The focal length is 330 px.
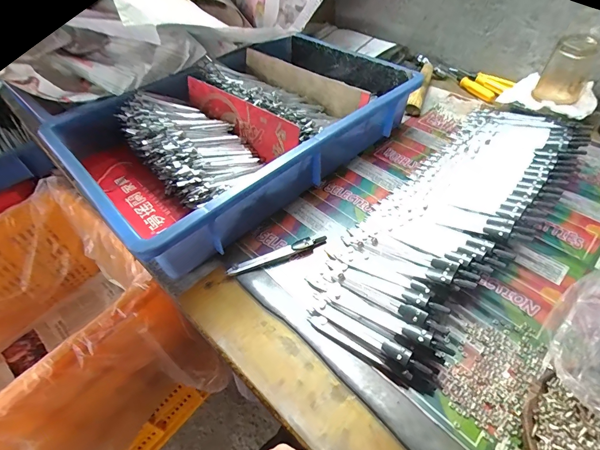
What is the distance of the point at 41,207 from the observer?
0.637 metres

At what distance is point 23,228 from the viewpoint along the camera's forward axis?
631 millimetres

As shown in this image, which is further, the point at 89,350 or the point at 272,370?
the point at 89,350

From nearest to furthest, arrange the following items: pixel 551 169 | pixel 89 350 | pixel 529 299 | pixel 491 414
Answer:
pixel 491 414 < pixel 529 299 < pixel 551 169 < pixel 89 350

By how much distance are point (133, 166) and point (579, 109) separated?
0.641 m

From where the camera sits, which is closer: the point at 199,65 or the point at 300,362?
the point at 300,362

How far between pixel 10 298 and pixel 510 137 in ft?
2.876

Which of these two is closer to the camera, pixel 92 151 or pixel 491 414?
pixel 491 414

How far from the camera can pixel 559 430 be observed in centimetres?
22.8

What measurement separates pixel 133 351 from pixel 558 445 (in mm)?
512

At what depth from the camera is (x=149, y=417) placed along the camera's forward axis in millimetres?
699

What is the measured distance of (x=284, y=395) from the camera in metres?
0.268

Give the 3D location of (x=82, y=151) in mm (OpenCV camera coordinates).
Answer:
(-305, -103, 465)

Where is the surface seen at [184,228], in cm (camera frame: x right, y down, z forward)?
(-10.2, 0.3, 29.4)

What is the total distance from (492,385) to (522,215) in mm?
165

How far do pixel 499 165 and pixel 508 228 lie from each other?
0.114m

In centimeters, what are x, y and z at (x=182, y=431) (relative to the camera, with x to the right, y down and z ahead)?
(-28.6, 50.1, 81.0)

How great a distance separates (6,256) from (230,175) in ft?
1.736

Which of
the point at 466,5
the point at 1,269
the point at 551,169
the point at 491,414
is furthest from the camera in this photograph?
the point at 1,269

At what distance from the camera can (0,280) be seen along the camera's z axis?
62.7cm

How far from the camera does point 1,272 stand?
62.6 cm

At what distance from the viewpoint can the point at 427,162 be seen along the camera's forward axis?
0.446 metres

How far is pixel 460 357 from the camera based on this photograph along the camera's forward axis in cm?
28.3
